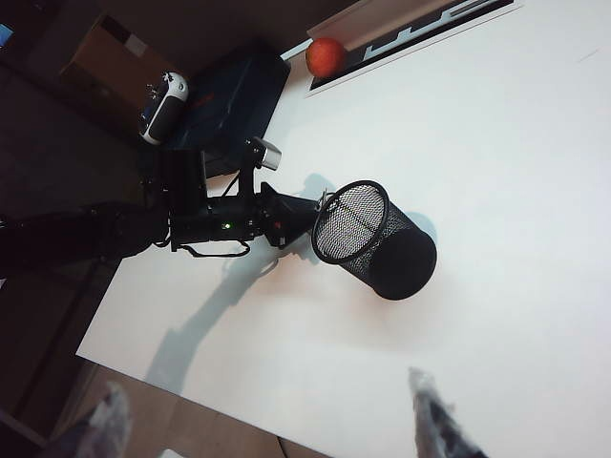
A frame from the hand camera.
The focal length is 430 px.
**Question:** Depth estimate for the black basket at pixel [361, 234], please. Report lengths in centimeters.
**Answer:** 45.7 cm.

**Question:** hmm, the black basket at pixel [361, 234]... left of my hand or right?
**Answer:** Right.

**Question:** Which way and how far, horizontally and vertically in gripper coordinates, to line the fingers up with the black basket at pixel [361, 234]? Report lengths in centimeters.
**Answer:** 5.5 cm right, 16.3 cm down.

